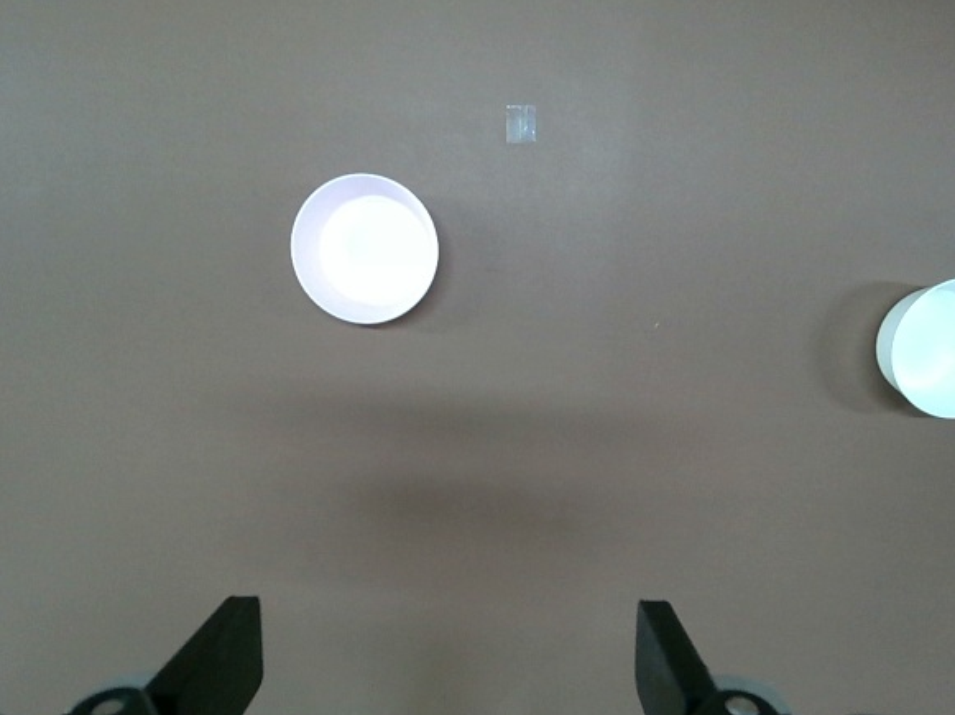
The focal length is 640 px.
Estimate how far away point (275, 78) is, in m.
0.533
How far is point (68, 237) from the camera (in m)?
0.556
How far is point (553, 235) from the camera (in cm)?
55.2
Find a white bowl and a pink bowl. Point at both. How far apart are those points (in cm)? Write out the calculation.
White bowl: at (945, 347), depth ≈ 56.1 cm
Pink bowl: at (364, 247), depth ≈ 55.4 cm
Offset in the image plane ≈ 52.2 cm
Depth offset = 56.1 - 55.4 = 0.7 cm
Total distance = sqrt(offset in the image plane^2 + depth offset^2) = sqrt(52.2^2 + 0.7^2) = 52.2 cm
